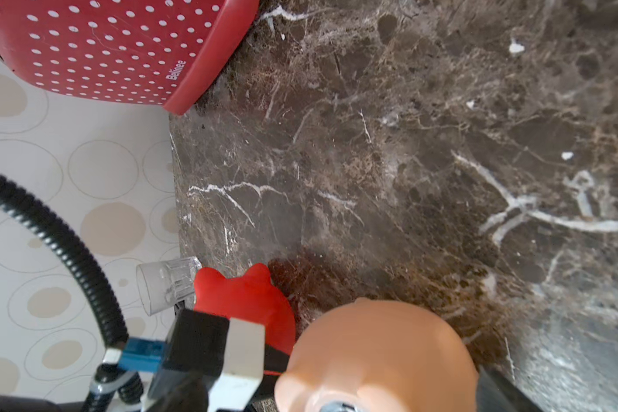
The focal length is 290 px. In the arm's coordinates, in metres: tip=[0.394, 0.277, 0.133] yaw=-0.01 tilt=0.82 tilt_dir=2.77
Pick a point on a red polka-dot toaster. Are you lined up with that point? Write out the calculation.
Red polka-dot toaster: pixel (111, 30)
Going straight down, the gripper lands at: (483, 279)
Offset right in the picture ≈ -0.287 m
Offset up in the picture ≈ 0.168 m
Picture right, in the arm's axes = (cos(yaw), sin(yaw)) = (cos(-0.01), sin(-0.01)) = (1.000, -0.010)
Picture up, in the arm's axes = (-sin(yaw), cos(yaw)) = (0.010, 1.000)
Move = offset right × picture right + offset up × picture up = -0.287 × (1.000, -0.010) + 0.168 × (0.010, 1.000) = (-0.285, 0.171) m
Goal = tip + move = (0.394, 0.277) + (-0.285, 0.171) = (0.109, 0.448) m
Distance to move = √((-0.285)² + 0.171²) = 0.332 m
Lined up (within 0.02 m)? 0.332 ≥ 0.02, so no
